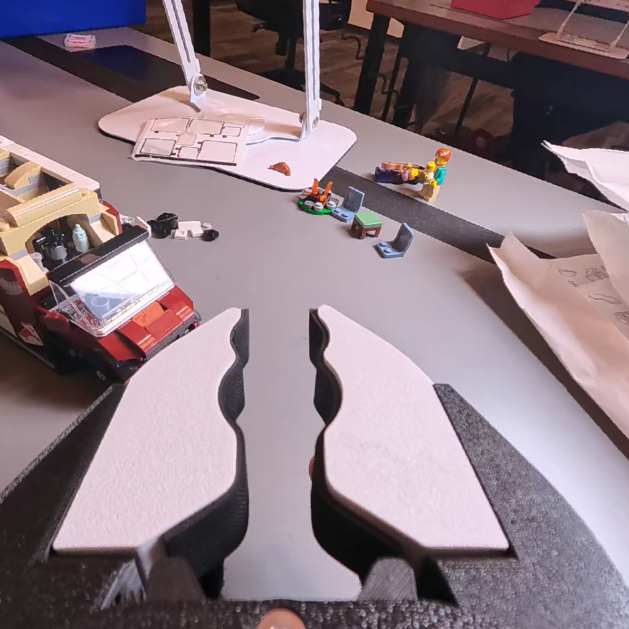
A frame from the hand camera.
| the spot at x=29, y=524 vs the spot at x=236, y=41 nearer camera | the spot at x=29, y=524 |
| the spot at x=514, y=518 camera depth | 68 millimetres |
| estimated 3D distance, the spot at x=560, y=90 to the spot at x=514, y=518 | 1671 millimetres |
